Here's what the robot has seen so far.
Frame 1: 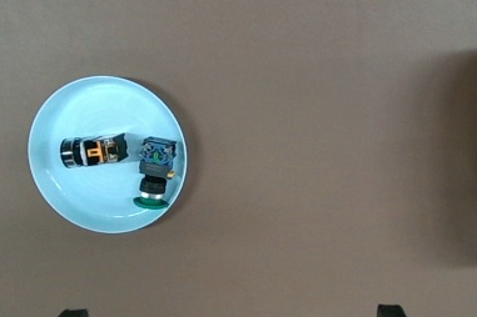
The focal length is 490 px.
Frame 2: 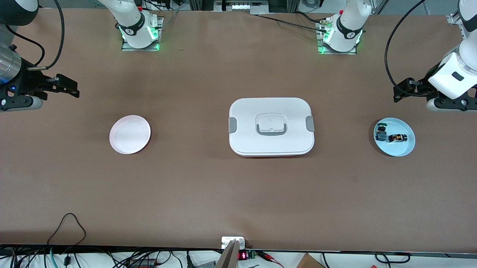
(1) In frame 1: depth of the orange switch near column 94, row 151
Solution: 53.9 cm
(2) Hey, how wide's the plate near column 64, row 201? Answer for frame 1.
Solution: 18.5 cm
